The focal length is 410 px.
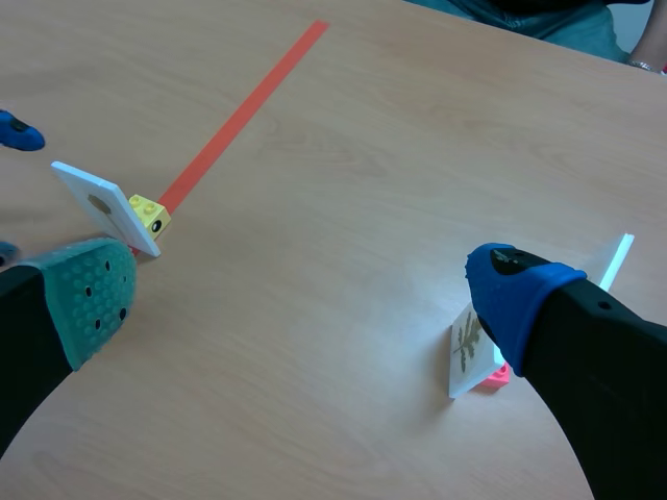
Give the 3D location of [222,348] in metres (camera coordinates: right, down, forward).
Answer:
(-0.090, 0.077, 0.310)

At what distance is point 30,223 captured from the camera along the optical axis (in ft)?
1.17

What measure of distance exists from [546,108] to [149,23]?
0.49 meters

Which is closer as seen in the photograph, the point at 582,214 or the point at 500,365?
the point at 500,365

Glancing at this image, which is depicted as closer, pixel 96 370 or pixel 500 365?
pixel 500 365

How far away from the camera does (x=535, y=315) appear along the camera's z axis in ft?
0.30

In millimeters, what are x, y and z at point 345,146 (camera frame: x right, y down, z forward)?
(5, -104, 416)

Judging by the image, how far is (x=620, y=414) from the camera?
7.0 cm

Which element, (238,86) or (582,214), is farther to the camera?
(238,86)

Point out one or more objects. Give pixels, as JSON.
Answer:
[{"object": "pink brick", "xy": [495, 376]}]

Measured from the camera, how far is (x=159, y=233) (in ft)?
1.17

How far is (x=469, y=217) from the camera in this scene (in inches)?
14.92

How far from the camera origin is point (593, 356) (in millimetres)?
76

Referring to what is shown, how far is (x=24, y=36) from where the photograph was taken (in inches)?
19.08

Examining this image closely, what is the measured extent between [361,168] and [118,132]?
0.825 ft

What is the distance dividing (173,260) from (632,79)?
0.56 metres

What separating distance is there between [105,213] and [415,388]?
0.27 metres

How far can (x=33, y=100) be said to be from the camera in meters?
0.43
